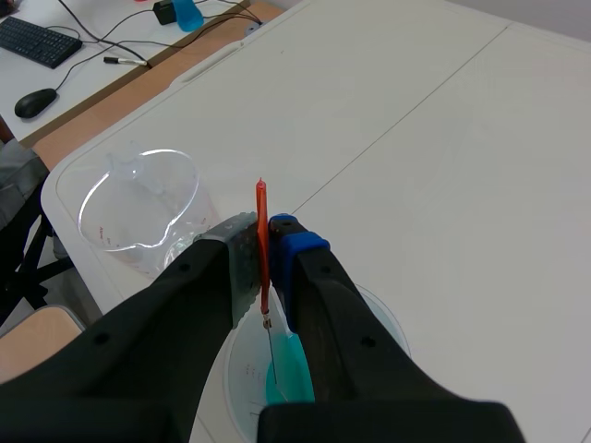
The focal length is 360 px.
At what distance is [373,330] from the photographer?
0.069m

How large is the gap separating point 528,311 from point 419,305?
77mm

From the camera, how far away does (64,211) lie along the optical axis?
38.4 centimetres

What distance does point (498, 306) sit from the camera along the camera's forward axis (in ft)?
0.878

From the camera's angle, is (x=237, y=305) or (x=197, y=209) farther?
(x=197, y=209)

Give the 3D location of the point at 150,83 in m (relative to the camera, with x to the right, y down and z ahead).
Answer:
(-0.362, -0.328, 0.865)

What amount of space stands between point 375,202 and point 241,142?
166mm

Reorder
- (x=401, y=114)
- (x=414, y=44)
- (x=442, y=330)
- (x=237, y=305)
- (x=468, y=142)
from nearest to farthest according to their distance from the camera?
1. (x=237, y=305)
2. (x=442, y=330)
3. (x=468, y=142)
4. (x=401, y=114)
5. (x=414, y=44)

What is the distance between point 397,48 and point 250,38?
0.666 feet

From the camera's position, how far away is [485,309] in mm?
268

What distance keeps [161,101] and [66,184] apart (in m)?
0.151

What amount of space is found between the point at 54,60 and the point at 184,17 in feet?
1.214

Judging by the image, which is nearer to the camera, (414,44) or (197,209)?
(197,209)

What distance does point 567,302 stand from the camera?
0.857ft

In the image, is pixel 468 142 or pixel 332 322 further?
pixel 468 142

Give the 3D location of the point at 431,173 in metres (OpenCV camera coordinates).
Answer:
(0.123, -0.043, 0.338)

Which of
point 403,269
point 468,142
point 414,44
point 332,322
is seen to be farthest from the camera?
point 414,44

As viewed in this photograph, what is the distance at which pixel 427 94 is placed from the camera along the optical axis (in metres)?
0.393

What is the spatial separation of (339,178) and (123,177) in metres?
0.192

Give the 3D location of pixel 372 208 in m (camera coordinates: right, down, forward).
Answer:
(0.065, -0.010, 0.330)

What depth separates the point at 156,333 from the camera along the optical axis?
7.1cm

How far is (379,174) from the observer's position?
34.7 cm

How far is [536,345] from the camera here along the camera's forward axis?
25.0cm
